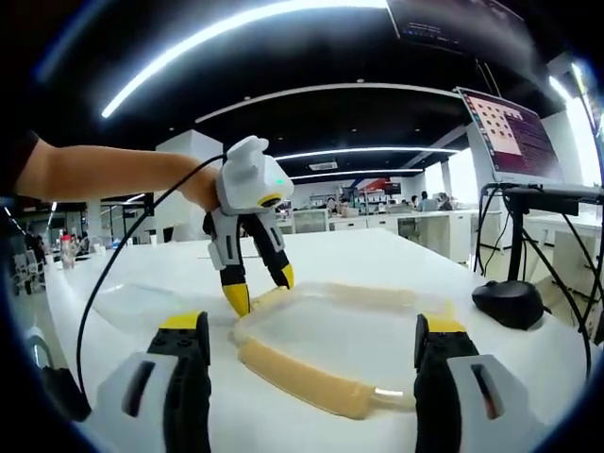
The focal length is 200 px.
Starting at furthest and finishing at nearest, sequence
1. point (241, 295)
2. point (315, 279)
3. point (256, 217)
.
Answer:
1. point (315, 279)
2. point (256, 217)
3. point (241, 295)

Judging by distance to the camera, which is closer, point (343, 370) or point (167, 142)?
point (343, 370)

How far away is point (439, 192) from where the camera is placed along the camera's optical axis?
4.883m

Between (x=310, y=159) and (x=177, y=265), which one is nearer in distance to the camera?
(x=177, y=265)

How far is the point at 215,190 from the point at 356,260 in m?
0.354

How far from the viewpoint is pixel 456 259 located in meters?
2.262

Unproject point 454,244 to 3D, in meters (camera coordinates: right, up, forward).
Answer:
(1.951, -0.201, 2.253)

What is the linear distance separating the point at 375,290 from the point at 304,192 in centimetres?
514.8

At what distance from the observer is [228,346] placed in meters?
0.159

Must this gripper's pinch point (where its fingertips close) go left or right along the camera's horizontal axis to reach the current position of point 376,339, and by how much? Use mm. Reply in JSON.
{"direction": "right", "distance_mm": 48}

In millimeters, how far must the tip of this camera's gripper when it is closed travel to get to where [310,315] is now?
107

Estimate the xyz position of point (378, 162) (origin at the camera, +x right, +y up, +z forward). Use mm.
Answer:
(1793, 1846, 5025)

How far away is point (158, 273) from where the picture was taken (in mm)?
432

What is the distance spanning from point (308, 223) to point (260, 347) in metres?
2.261

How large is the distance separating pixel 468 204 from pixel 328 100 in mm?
4189

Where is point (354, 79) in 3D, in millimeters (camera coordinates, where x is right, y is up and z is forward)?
(592, 2168, 2222)

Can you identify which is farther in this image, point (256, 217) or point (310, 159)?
point (310, 159)

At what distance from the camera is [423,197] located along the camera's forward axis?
4.268m

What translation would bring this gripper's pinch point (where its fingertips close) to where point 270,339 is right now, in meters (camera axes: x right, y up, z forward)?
(-0.054, -0.054, 0.048)

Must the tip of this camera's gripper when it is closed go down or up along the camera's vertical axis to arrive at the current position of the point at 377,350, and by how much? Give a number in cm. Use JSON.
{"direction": "down", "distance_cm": 4.9}

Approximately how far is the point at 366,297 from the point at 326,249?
1.363 ft

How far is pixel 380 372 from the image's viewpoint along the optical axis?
4.57 inches

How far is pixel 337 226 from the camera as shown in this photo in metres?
2.529

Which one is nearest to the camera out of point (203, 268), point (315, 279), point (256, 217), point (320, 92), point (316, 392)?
point (316, 392)

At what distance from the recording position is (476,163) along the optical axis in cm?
294.2

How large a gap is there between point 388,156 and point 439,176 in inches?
67.07

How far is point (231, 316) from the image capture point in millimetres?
224
